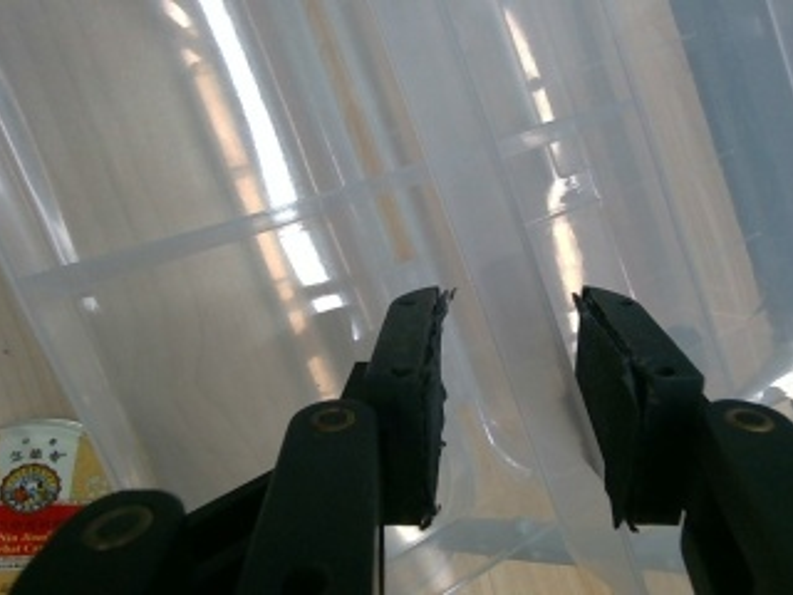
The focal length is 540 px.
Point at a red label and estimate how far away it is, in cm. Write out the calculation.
Pixel: (1, 531)
Edge pixels: (18, 514), (18, 556)
Size in the image = 556 − 514 = 42 px
True size ≈ 1.5 cm
Distance from the camera = focal length × true size ÷ size in the image = 540 × 1.5 ÷ 42 = 19.3 cm
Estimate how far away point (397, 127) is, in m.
0.270
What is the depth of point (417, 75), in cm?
26.9
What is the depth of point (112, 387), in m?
0.227
